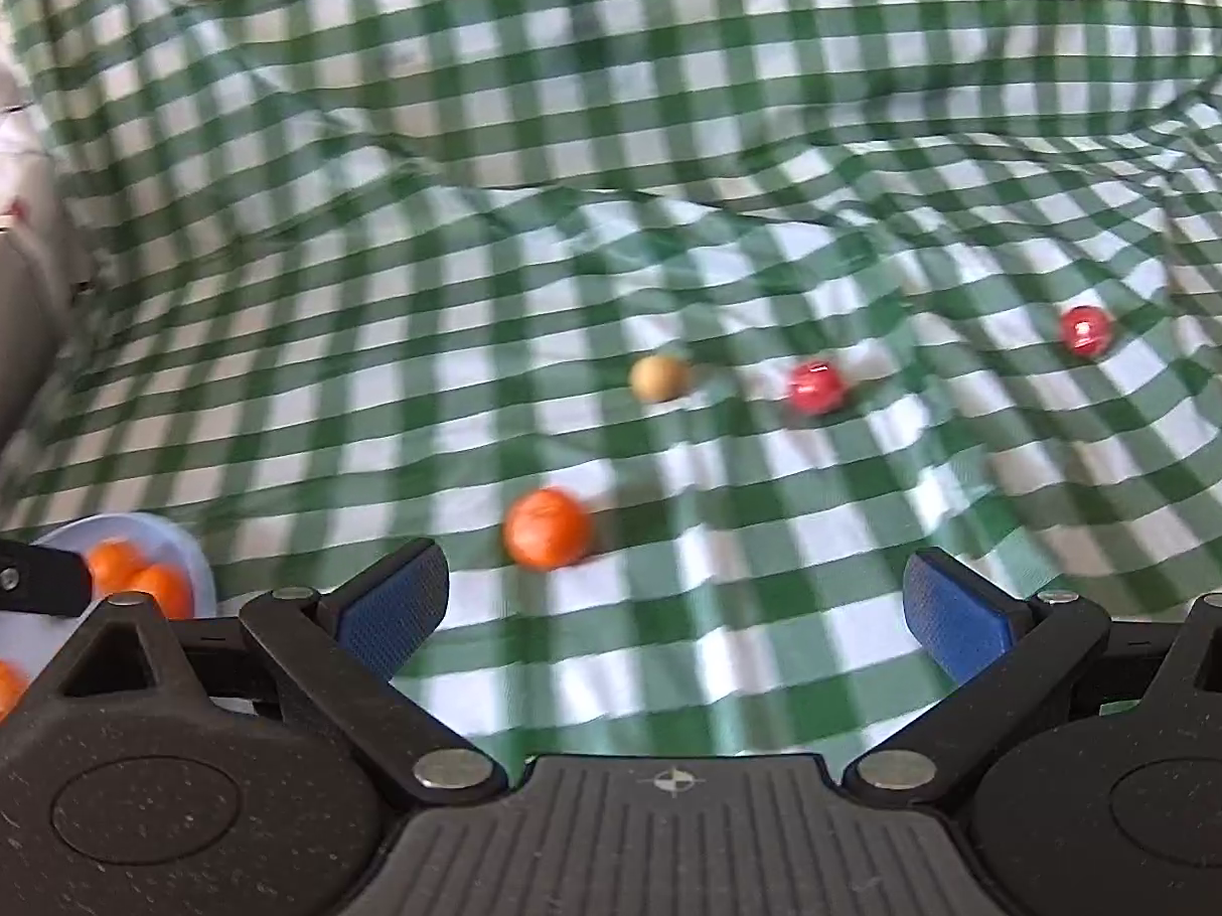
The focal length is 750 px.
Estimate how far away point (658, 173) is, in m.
0.589
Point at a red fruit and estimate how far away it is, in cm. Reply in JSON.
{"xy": [815, 392], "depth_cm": 38.9}
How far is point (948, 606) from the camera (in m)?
0.109
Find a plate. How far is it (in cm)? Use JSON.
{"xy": [150, 532], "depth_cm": 32.5}
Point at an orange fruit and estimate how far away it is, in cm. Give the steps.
Pixel: (547, 532)
Opposite edges: (505, 546), (588, 513)
Span in pixels = √((588 - 505)² + (546 - 513)²) = 89 px
Physical span ≈ 4.1 cm
Distance = focal length × physical span / span in pixels = 750 × 4.1 / 89 = 34.6 cm
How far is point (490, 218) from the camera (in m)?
0.534
